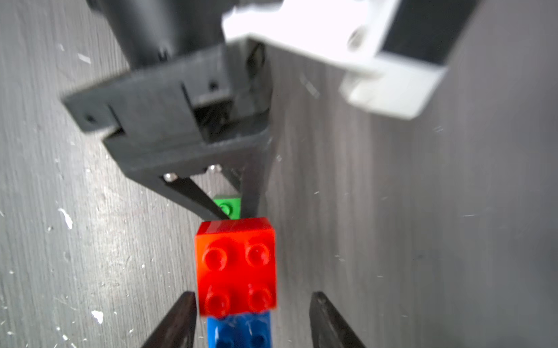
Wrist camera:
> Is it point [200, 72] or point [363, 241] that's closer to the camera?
point [200, 72]
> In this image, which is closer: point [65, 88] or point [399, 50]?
point [399, 50]
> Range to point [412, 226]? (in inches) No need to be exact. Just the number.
9
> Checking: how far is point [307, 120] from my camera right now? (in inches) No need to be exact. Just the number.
8
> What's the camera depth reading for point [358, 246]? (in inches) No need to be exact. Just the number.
8
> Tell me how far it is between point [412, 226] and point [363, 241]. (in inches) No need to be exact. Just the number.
2
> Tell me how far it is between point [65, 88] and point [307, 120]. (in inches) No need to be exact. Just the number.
7
